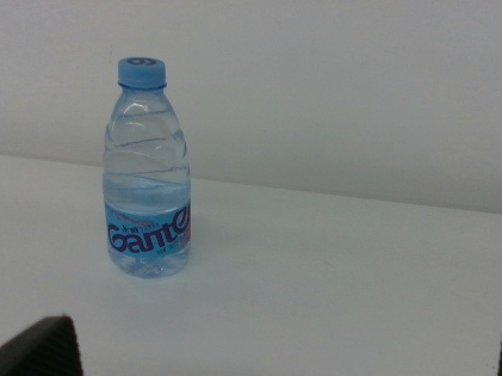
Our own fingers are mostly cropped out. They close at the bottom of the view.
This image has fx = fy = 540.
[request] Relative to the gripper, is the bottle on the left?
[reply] Yes
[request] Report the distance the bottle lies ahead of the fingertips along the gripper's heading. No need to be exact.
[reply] 0.27 m
